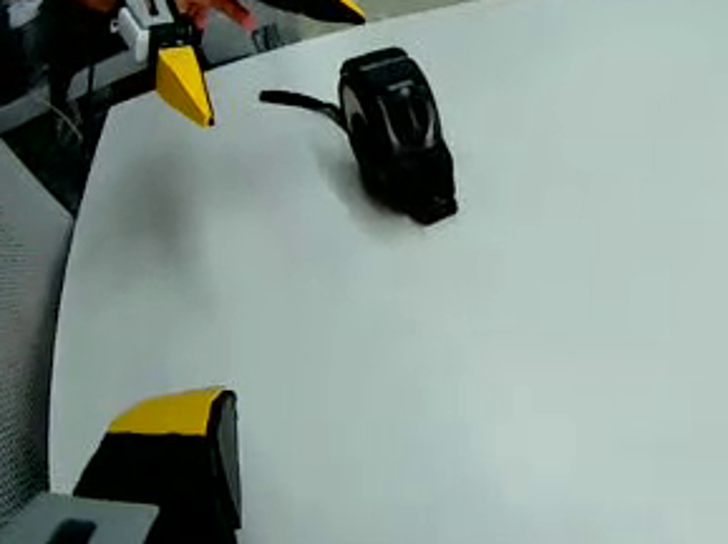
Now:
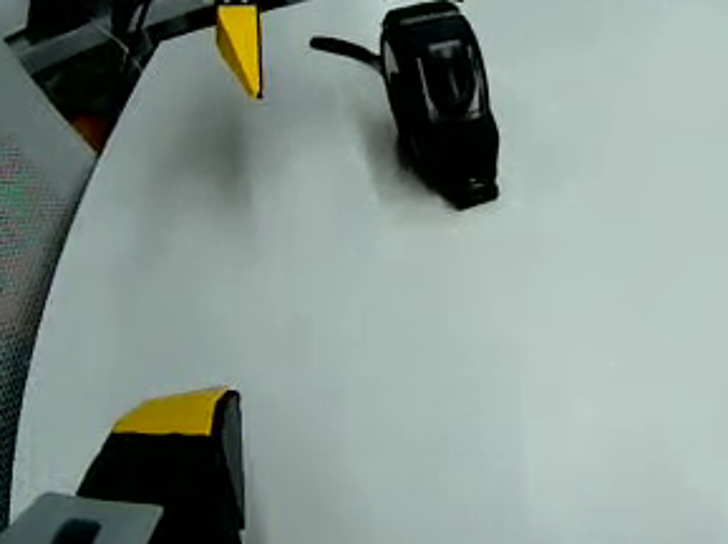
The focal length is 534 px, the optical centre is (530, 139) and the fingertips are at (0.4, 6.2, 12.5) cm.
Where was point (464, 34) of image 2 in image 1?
[415, 74]
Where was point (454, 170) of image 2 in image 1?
[418, 191]
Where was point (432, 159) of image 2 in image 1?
[397, 183]
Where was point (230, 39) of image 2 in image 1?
[177, 76]
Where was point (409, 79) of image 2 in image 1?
[372, 117]
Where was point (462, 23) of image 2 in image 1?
[411, 65]
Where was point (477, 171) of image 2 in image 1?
[439, 190]
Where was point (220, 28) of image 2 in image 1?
[163, 75]
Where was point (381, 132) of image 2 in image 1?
[343, 168]
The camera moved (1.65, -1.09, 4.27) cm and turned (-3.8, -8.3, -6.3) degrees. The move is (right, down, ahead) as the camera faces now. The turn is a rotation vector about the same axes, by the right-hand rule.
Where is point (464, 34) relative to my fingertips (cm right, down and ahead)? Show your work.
Same point in image 1: (415, 74)
Lens distortion: small
Corrected for the turn = (415, 74) rotated by (3.8, 8.3, 6.3) degrees = (503, 31)
Parallax in x = 503 - 464 = 39 px
Pixels from centre = 503 - 530 = -27 px
Depth = (focal length · move right - pixels from centre · move ahead) / parallax = (534 · 1.65 - (-27) · 4.27) / 39 = (881.1 - (-115.29)) / 39 = 996.39 / 39 = 25.5 cm
Right of the camera = (x - centre x) · depth / focal length = (464 - 530) · 25.5 / 534 = -3.2 cm
Down from the camera = (y - centre y) · depth / focal length = (34 - 139) · 25.5 / 534 = -5.0 cm
Offset = (right, down, depth) - fingertips = (-3.2, -5.0, 25.5) - (0.4, 6.2, 12.5) = (-3.6, -11.2, 13.0) cm
Would the fingertips close on that exact spot? no
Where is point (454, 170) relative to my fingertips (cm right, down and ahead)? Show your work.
Same point in image 1: (418, 191)
Lens distortion: small
Corrected for the turn = (418, 191) rotated by (3.8, 8.3, 6.3) degrees = (494, 147)
Parallax in x = 494 - 454 = 40 px
Pixels from centre = 494 - 530 = -36 px
Depth = (focal length · move right - pixels from centre · move ahead) / parallax = (534 · 1.65 - (-36) · 4.27) / 40 = (881.1 - (-153.72)) / 40 = 1034.82 / 40 = 25.9 cm
Right of the camera = (x - centre x) · depth / focal length = (454 - 530) · 25.9 / 534 = -3.7 cm
Down from the camera = (y - centre y) · depth / focal length = (170 - 139) · 25.9 / 534 = 1.5 cm
Offset = (right, down, depth) - fingertips = (-3.7, 1.5, 25.9) - (0.4, 6.2, 12.5) = (-4.1, -4.7, 13.4) cm
Would the fingertips close on that exact spot? no
